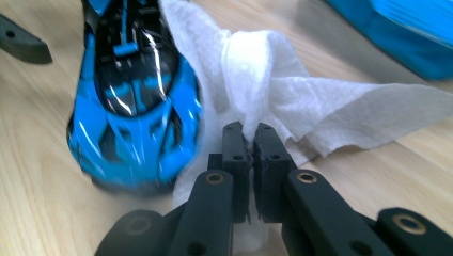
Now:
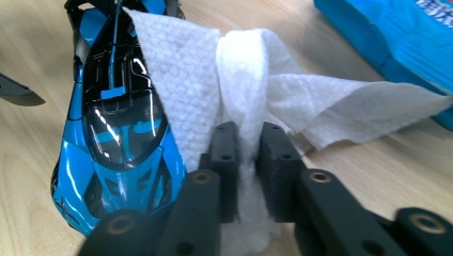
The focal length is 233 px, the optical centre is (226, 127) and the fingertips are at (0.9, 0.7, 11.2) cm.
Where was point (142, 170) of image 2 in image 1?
[153, 119]
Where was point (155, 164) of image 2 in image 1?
[166, 114]
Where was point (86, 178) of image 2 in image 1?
[99, 127]
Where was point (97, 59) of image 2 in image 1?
[109, 21]
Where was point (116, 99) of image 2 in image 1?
[128, 56]
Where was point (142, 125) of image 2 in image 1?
[152, 79]
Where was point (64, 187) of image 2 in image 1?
[79, 134]
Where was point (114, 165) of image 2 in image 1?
[126, 116]
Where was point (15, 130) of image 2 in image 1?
[25, 95]
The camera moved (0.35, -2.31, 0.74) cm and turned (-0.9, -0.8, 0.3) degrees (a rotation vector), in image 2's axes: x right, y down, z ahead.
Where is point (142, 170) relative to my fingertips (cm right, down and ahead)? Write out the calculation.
Same point in image 1: (153, 119)
Lens distortion: small
Without the rotation = (153, 119) rotated by (0.9, 0.8, -0.3) degrees = (156, 116)
Shift in y = 116 - 170 = -54 px
Pixels from centre = 116 - 127 = -11 px
Depth = (focal length · move down - pixels from centre · move ahead) / shift = (233 · (-2.31) - (-11) · 0.74) / (-54) = (-538.23 - (-8.14)) / (-54) = -530.09 / (-54) = 9.8 cm
Right of the camera = (x - centre x) · depth / focal length = (142 - 226) · 9.8 / 233 = -3.5 cm
Down from the camera = (y - centre y) · depth / focal length = (170 - 127) · 9.8 / 233 = 1.8 cm
From the fingertips = (right, down, depth) - fingertips = (-3.5, 1.8, 9.8) - (0.9, 0.7, 11.2) = (-4.4, 1.1, -1.4) cm
Between the fingers? maybe
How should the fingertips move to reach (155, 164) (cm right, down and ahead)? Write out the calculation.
Same point in image 1: (166, 114)
Lens distortion: small
Without the rotation = (166, 114) rotated by (0.9, 0.8, -0.3) degrees = (169, 111)
Shift in y = 111 - 164 = -53 px
Pixels from centre = 111 - 127 = -16 px
Depth = (focal length · move down - pixels from centre · move ahead) / shift = (233 · (-2.31) - (-16) · 0.74) / (-53) = (-538.23 - (-11.84)) / (-53) = -526.39 / (-53) = 9.9 cm
Right of the camera = (x - centre x) · depth / focal length = (155 - 226) · 9.9 / 233 = -3.0 cm
Down from the camera = (y - centre y) · depth / focal length = (164 - 127) · 9.9 / 233 = 1.6 cm
From the fingertips = (right, down, depth) - fingertips = (-3.0, 1.6, 9.9) - (0.9, 0.7, 11.2) = (-3.9, 0.9, -1.3) cm
Between the fingers? maybe
